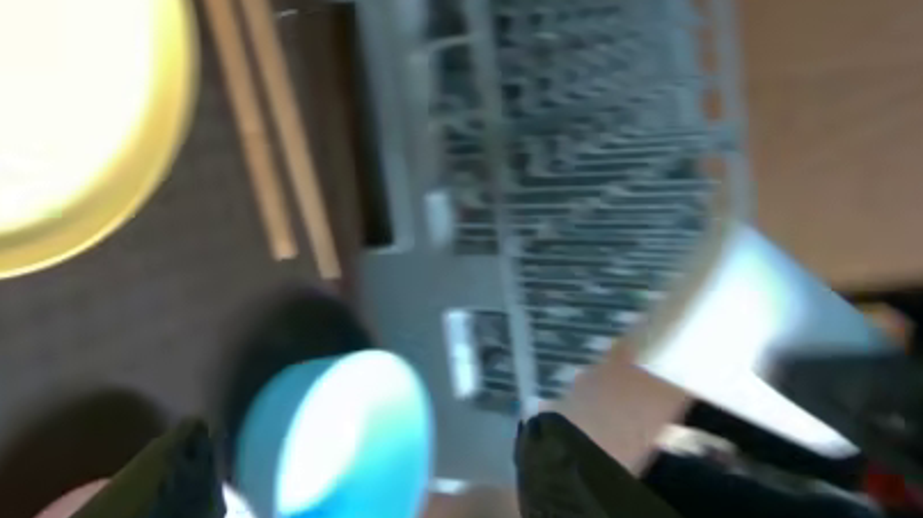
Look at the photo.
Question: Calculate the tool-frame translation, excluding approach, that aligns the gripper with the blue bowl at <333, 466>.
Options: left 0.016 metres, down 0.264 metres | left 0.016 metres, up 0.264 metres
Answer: left 0.016 metres, down 0.264 metres

